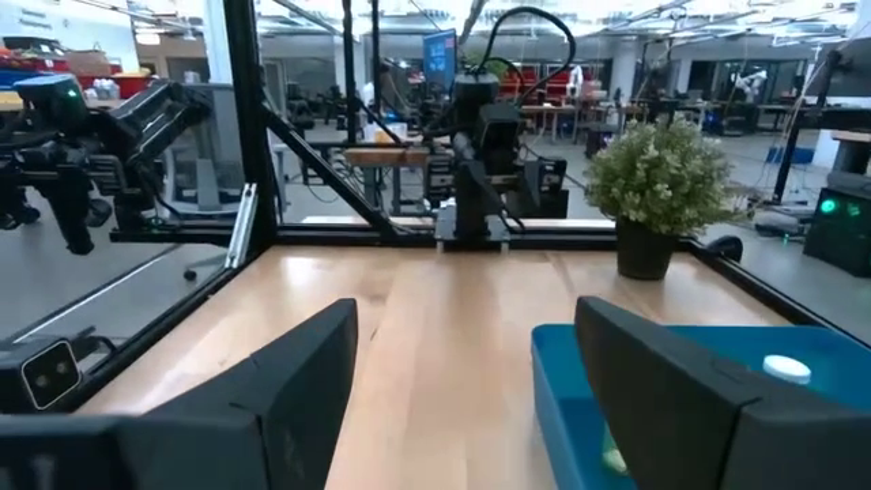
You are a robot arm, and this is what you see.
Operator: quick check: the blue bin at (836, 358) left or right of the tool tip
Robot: right
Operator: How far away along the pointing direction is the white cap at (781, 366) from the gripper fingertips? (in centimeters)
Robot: ~17.3 centimeters
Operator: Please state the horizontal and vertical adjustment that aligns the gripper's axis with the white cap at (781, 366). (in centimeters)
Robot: right 24.3 centimeters / down 13.9 centimeters
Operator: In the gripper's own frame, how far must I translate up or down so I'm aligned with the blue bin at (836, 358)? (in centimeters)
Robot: down 15.6 centimeters
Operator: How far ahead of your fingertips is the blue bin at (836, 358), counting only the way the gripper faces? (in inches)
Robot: ~8.2 inches
